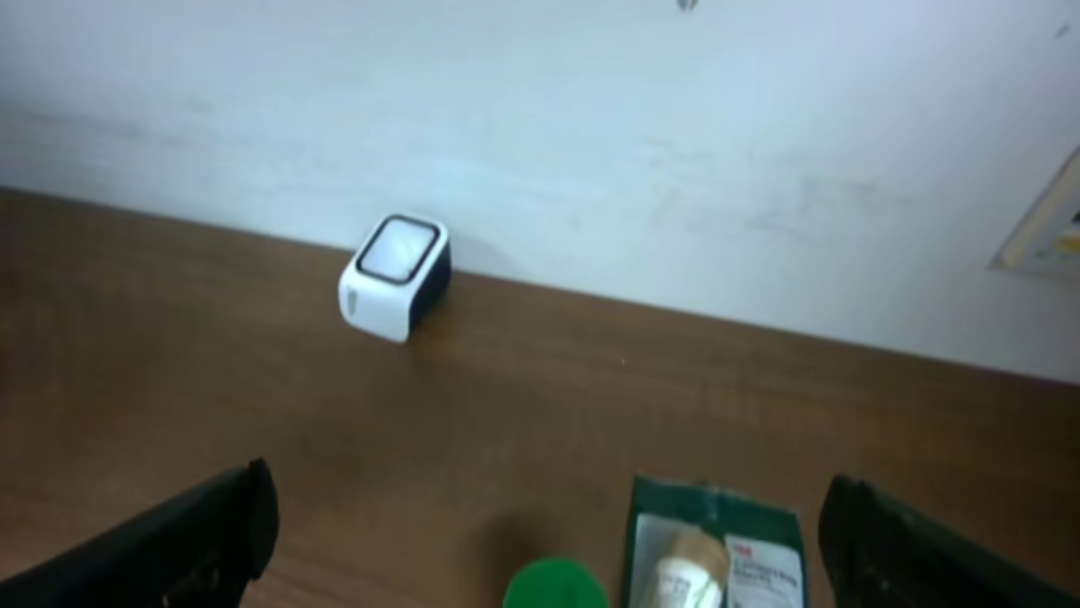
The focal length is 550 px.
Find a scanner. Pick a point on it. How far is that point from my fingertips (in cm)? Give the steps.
Where the fingertips would meet: pixel (534, 503), depth ≈ 9.5 cm
Scanner: pixel (394, 276), depth ≈ 59.1 cm
Ahead = object depth − fingertip depth = 59.1 − 9.5 = 49.6 cm
Right of the fingertips ≈ -15.2 cm
Down from the fingertips ≈ -6.3 cm
Straight-line distance = √(ahead² + right² + down²) = √(49.6² + (-15.2)² + (-6.3)²) = 52.3 cm
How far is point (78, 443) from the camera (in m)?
0.492
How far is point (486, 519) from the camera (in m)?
0.457
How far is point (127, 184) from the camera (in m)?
0.756
